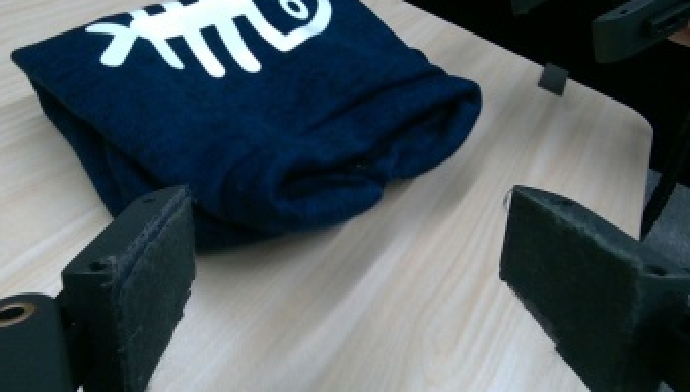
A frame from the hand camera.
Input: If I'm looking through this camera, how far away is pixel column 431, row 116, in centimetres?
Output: 23.4 cm
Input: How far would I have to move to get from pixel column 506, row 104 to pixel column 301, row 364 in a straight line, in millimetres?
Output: 251 mm
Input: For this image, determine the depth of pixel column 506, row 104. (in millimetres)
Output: 334 mm
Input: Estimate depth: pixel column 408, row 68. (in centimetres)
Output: 24.3 cm
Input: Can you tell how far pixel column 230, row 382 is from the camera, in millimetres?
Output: 159 mm
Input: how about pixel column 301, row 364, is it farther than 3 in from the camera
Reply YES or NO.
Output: YES
